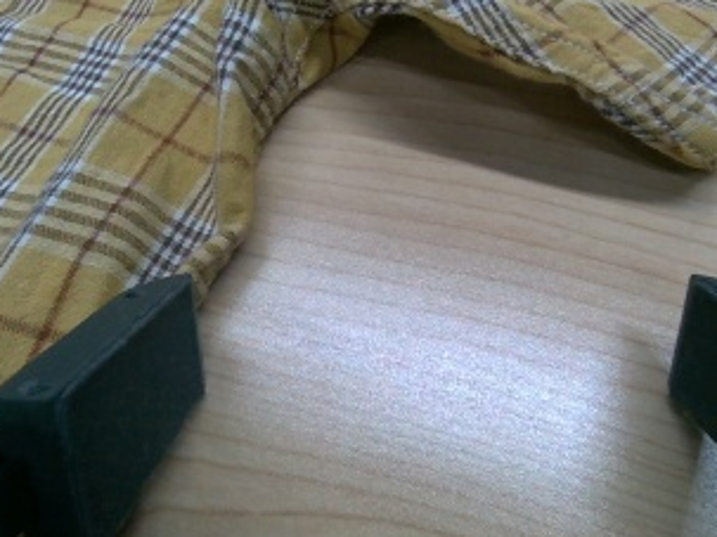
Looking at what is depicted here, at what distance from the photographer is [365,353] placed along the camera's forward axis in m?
0.103

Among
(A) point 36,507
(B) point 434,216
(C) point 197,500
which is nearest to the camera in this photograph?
(A) point 36,507

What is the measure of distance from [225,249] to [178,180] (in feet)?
0.063

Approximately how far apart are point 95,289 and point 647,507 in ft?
0.357

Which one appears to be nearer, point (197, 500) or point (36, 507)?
point (36, 507)

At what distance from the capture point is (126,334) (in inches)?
2.67

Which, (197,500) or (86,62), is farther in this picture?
(86,62)

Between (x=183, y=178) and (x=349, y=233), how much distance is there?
38 mm

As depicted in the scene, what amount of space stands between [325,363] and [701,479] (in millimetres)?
72

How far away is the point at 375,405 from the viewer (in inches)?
3.86

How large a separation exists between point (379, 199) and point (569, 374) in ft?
0.182

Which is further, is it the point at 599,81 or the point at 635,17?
the point at 635,17

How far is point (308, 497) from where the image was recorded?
0.092 metres

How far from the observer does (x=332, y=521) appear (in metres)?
0.089

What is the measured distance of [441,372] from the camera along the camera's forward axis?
100mm

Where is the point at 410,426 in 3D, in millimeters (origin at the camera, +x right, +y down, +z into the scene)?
(10, 30, 96)

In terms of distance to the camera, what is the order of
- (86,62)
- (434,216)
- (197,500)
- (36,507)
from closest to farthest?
(36,507)
(197,500)
(434,216)
(86,62)

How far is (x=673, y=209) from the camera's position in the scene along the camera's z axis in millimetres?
114

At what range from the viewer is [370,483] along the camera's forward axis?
9.2 centimetres

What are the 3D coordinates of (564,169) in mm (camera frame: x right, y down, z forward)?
(49, -24, 120)

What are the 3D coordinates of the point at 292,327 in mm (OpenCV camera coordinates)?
(-13, 12, 106)

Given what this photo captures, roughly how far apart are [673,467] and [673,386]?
0.014 m

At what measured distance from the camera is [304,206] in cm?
11.9
